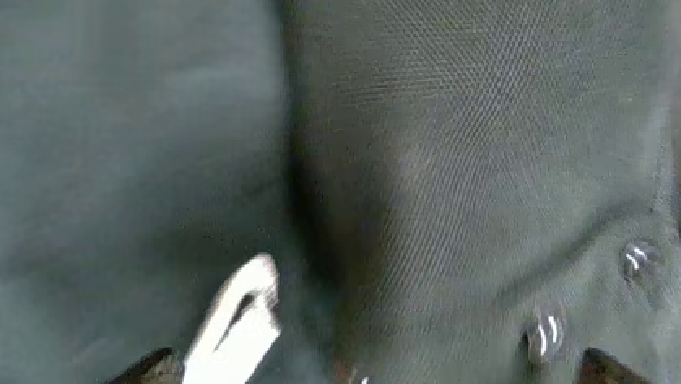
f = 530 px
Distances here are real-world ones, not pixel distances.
The spot at pixel (255, 28) and the spot at pixel (631, 153) sit about 95 mm from each other.
The actual distance between the spot at pixel (164, 231) and the spot at pixel (199, 44) is close to 46 mm.
The distance from the camera to the spot at pixel (69, 373) is 136 mm.
